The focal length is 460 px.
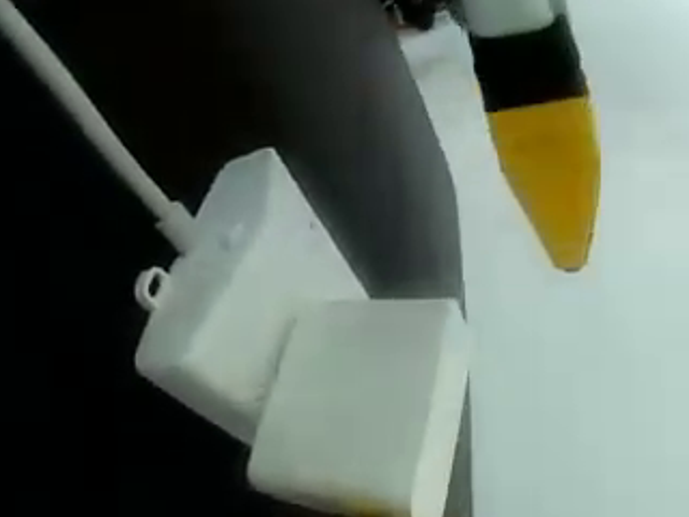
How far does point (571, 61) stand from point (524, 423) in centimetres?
58.7

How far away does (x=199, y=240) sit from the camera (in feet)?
0.497

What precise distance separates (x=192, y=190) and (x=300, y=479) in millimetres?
111

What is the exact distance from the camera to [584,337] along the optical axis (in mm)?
597

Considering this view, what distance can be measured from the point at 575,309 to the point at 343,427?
2.033ft

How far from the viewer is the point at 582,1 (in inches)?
42.40

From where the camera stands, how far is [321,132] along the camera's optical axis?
0.954 ft

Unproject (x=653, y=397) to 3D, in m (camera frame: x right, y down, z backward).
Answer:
(0.424, 0.180, -0.502)

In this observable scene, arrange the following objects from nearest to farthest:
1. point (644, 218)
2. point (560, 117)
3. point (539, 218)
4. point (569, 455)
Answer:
point (560, 117) < point (539, 218) < point (569, 455) < point (644, 218)

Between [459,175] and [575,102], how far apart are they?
806 mm

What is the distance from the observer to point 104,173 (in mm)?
126

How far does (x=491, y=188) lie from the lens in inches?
32.25

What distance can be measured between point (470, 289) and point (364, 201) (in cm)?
43.9

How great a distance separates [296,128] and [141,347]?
168 mm

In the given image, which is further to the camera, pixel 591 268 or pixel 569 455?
pixel 591 268

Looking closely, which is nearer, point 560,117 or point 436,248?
point 560,117

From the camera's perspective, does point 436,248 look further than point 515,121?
Yes

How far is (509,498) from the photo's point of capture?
52.0 cm

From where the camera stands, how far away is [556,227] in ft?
0.386

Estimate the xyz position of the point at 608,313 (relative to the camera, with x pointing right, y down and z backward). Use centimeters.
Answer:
(39.3, 7.3, -59.8)

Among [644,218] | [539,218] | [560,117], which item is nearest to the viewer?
[560,117]

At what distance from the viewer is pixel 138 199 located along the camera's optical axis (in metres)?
0.134

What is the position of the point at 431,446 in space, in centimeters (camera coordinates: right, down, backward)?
(2.2, 4.9, -11.1)
